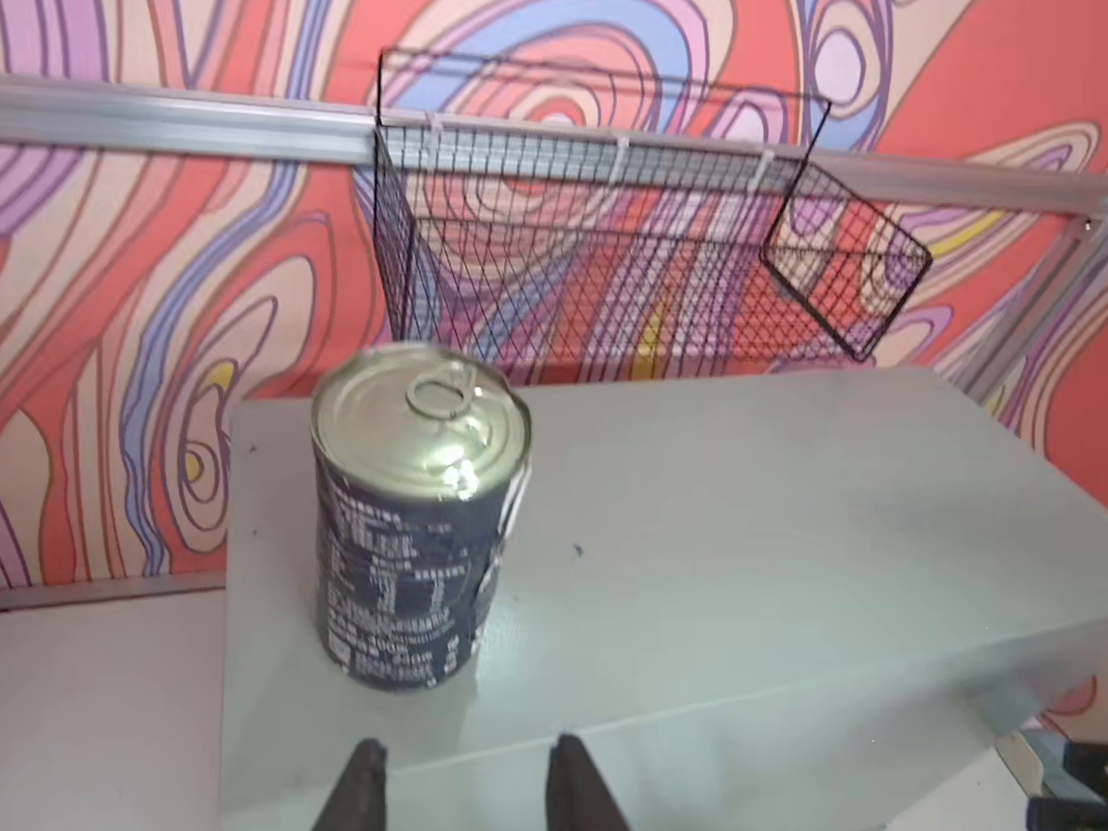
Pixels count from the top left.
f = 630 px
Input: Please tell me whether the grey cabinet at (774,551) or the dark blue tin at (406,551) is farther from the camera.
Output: the grey cabinet
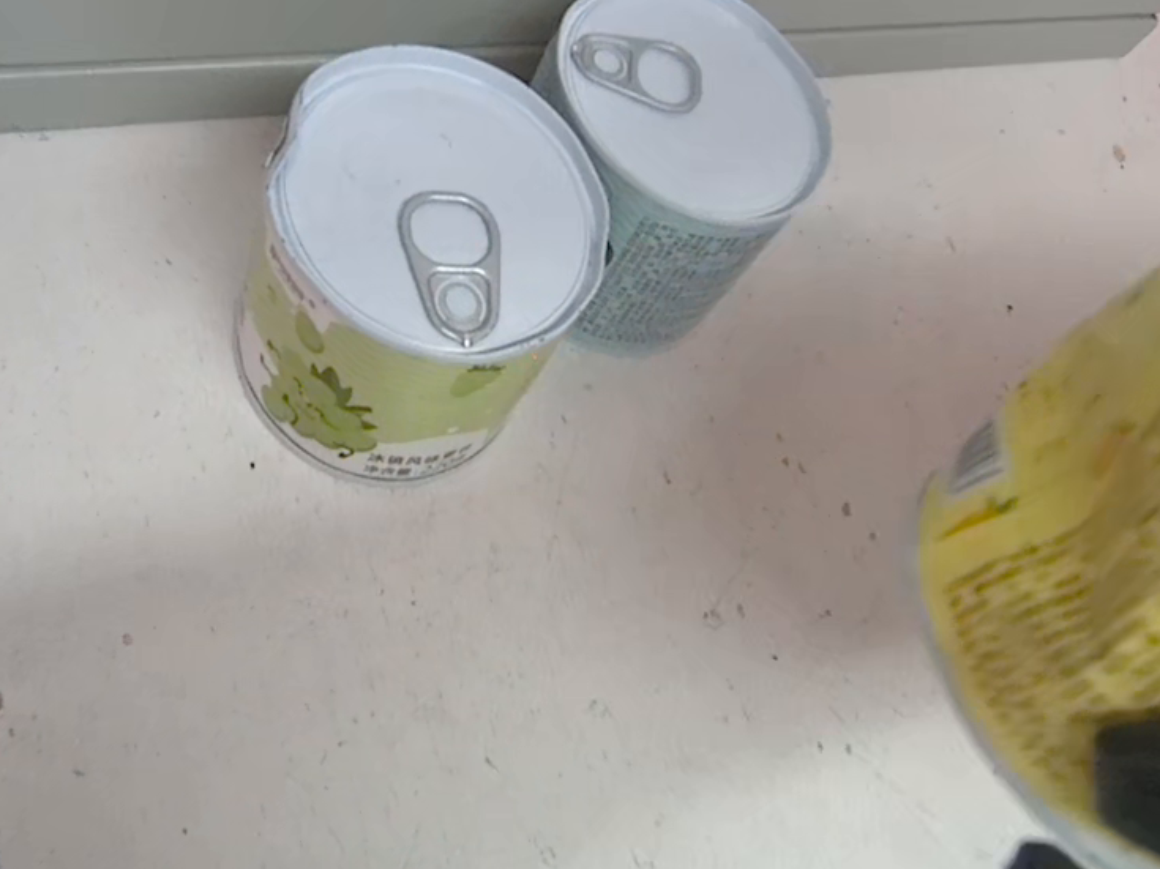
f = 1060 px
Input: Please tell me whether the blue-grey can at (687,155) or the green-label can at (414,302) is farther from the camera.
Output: the blue-grey can
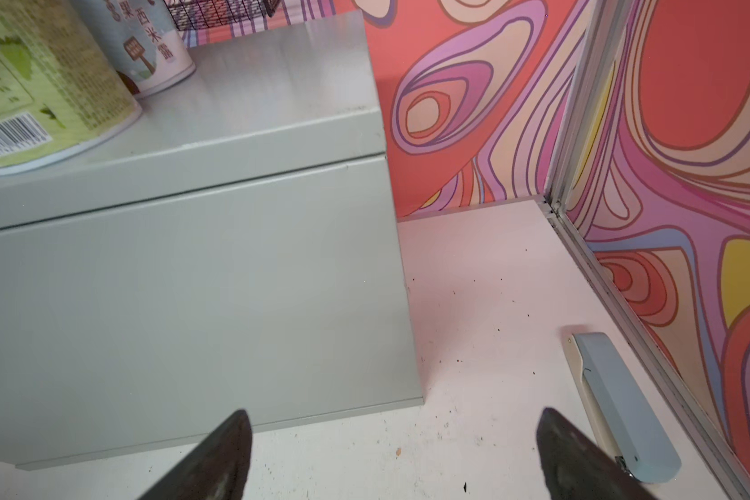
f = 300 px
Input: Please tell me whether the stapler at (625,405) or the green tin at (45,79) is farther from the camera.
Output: the stapler
